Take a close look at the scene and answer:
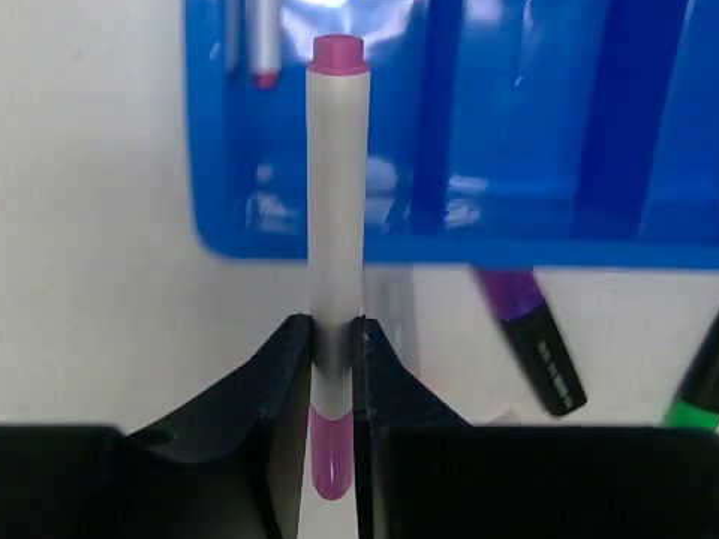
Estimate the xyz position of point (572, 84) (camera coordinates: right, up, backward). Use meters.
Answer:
(0.100, 0.087, -0.274)

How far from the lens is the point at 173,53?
10.04 inches

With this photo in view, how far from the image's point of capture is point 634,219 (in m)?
0.242

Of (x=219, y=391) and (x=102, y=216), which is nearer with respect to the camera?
(x=219, y=391)

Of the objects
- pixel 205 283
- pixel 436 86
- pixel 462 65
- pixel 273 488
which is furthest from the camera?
pixel 205 283

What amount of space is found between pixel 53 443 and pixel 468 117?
0.262 meters

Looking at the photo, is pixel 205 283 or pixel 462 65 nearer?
pixel 462 65

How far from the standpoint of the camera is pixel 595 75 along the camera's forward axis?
27.3 centimetres

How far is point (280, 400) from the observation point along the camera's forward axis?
9.2 cm

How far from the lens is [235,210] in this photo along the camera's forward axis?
8.14 inches

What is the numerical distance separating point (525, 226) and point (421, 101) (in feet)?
0.255

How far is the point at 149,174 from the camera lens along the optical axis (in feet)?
0.888

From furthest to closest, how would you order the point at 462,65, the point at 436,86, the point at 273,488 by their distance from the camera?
the point at 462,65, the point at 436,86, the point at 273,488

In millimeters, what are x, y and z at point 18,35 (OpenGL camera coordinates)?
(-145, 100, -246)

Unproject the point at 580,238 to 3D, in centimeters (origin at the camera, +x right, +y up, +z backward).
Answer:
(8.2, 1.1, -21.7)

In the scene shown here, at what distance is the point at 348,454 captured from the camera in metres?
0.163

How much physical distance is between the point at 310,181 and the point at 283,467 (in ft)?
0.216

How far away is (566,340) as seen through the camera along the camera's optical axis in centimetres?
32.4

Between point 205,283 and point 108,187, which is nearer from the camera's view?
point 108,187

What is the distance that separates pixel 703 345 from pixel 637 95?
0.169 metres

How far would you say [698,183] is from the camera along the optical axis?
29.6cm

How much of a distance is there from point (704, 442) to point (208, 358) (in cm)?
29.0
